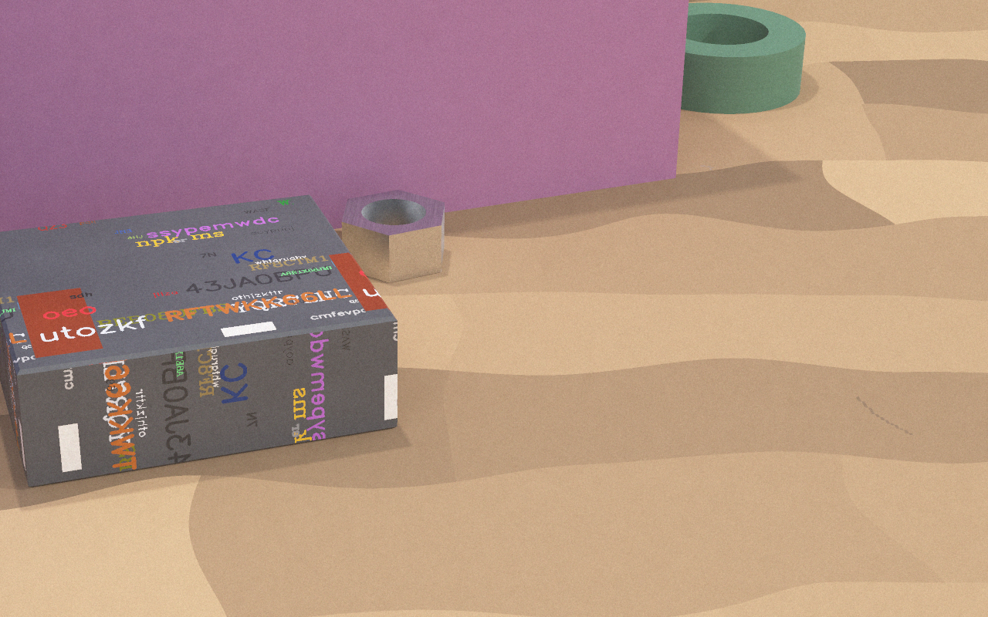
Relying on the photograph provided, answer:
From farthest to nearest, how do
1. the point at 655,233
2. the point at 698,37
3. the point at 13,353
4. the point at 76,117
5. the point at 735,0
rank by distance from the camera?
the point at 735,0 > the point at 698,37 > the point at 655,233 > the point at 76,117 > the point at 13,353

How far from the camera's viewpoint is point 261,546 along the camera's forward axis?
37.0 centimetres

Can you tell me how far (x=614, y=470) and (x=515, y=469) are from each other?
2.1 centimetres

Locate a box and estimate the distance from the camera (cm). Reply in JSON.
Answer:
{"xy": [188, 338], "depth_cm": 38.8}

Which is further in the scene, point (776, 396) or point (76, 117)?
point (76, 117)

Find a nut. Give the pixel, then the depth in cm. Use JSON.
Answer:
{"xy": [395, 234], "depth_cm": 47.2}

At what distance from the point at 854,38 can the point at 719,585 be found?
34.8 cm

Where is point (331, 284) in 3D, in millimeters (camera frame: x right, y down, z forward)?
(-36, -5, 413)

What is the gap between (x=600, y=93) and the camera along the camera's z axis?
1.712 ft

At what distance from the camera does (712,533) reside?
1.240ft

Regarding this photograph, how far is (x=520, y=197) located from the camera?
0.526 m

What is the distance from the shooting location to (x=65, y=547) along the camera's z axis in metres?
0.368

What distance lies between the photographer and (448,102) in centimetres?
50.4

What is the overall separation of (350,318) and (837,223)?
6.94 inches

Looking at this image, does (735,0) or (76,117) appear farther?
(735,0)

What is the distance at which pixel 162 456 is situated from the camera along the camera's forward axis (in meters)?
0.394

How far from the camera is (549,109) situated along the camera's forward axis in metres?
0.517

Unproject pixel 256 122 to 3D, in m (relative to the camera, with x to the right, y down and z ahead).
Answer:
(-0.062, -0.048, 0.484)

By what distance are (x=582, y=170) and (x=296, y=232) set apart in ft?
0.393
